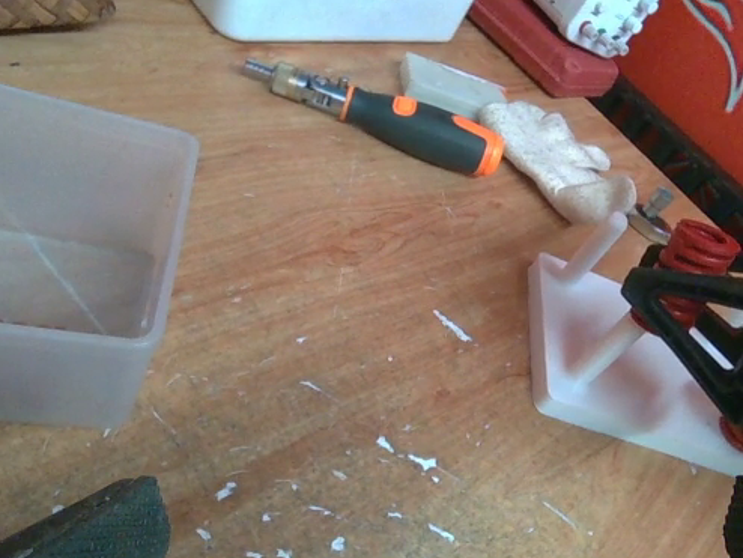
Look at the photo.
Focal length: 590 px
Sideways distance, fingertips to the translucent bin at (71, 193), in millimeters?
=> Something like 161 mm to the left.
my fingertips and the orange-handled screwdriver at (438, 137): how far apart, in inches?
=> 13.7 in.
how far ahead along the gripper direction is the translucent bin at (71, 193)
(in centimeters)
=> 17.1 cm ahead.
